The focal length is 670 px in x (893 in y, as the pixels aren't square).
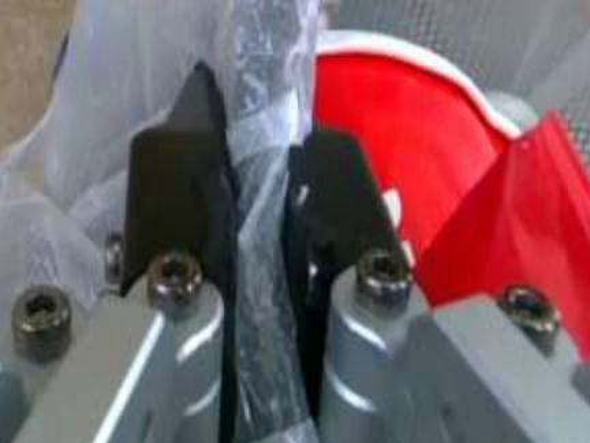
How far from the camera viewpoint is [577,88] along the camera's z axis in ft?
0.773

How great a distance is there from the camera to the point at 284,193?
4.40 inches

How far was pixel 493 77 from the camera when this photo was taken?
0.235 metres

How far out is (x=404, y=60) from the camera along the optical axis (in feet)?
0.577

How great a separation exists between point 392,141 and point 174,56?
0.205 ft

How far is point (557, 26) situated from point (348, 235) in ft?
0.495

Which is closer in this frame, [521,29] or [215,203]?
[215,203]

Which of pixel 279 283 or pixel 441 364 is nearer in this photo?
pixel 441 364

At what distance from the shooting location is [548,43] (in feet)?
0.751

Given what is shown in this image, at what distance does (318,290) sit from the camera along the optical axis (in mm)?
101

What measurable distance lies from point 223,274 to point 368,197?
0.026 meters

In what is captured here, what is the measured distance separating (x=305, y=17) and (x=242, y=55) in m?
0.012

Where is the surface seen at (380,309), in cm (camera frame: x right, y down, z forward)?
(1.1, 0.9, 9.5)

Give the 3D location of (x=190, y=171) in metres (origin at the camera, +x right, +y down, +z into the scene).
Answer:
(-0.017, -0.006, 0.107)

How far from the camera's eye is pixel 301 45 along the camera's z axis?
11.7 centimetres

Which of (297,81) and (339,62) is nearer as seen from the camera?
(297,81)

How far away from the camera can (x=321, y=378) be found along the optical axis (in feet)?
0.338
